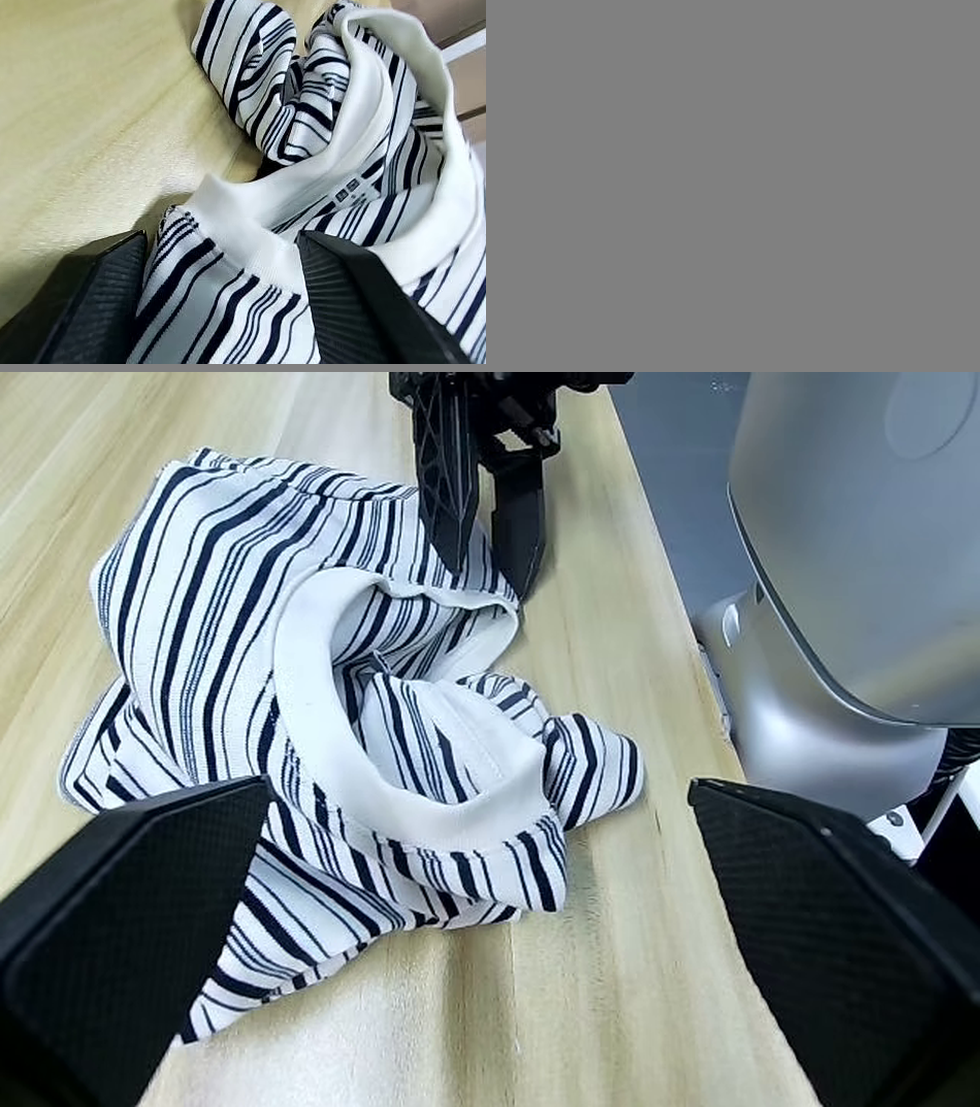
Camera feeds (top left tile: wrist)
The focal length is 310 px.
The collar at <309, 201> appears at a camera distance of 0.14 m.
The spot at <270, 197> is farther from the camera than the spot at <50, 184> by 0.04 m.
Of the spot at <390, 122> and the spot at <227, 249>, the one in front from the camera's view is the spot at <227, 249>.
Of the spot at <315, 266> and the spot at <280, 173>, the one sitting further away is the spot at <280, 173>.
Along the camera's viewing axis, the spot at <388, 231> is 0.14 m out.
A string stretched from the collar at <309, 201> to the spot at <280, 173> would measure 0.02 m.
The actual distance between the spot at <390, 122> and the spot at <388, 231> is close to 0.05 m.
